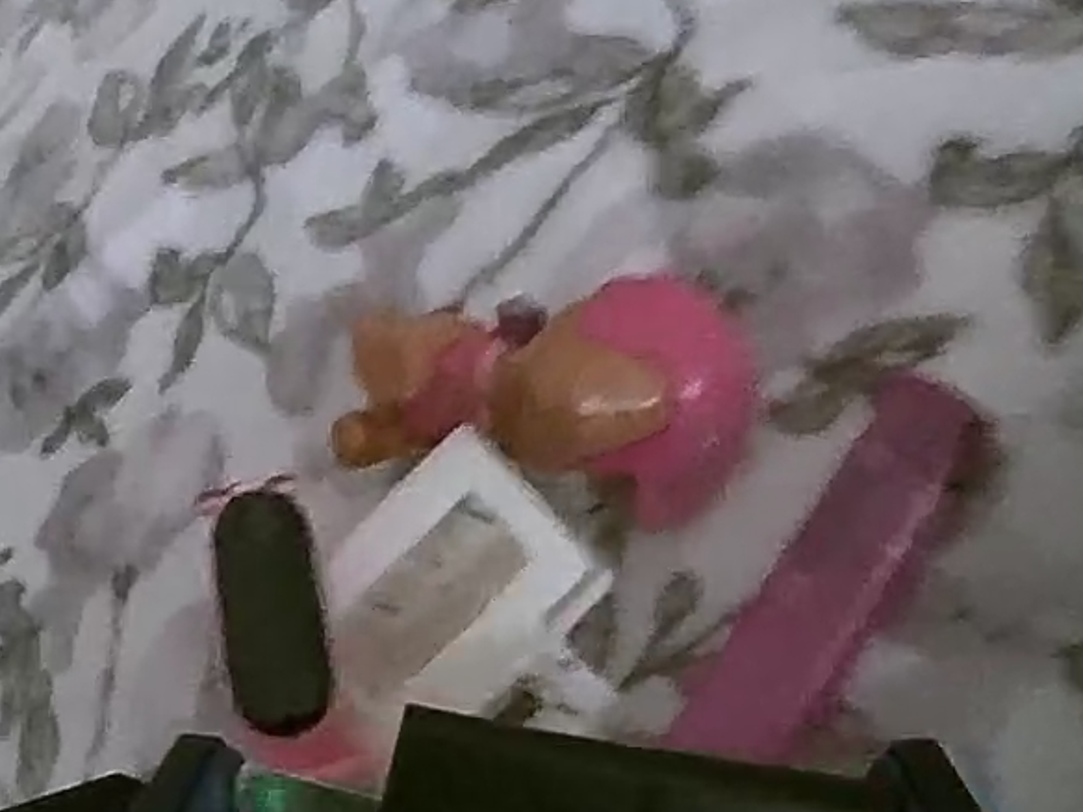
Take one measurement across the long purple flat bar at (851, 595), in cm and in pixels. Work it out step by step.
Real size ≈ 2.0 cm
Endpoints: (783, 550), (889, 621)
Size in the image = sqrt((889 - 783)^2 + (621 - 550)^2) = 128 px
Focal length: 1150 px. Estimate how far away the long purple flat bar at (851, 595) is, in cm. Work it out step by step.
Depth = focal length * real size / size in the image = 1150 * 2.0 / 128 = 18.0 cm
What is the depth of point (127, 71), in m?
0.375
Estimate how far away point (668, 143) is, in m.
0.229
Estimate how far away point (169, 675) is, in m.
0.237
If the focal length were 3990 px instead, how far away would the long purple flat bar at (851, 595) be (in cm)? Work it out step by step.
Depth = focal length * real size / size in the image = 3990 * 2.0 / 128 = 62.3 cm
